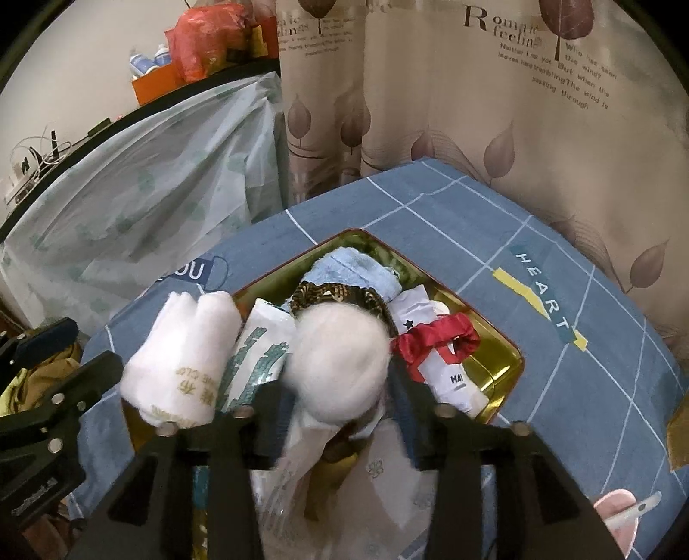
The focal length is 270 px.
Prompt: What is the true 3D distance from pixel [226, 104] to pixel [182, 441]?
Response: 667mm.

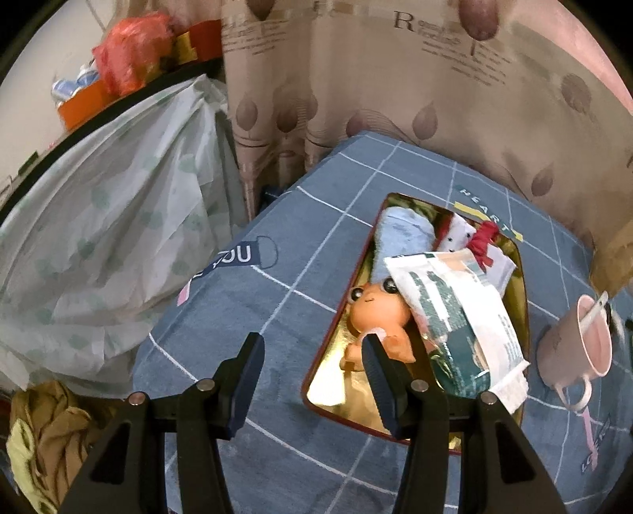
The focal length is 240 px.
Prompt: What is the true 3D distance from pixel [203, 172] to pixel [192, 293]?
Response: 445mm.

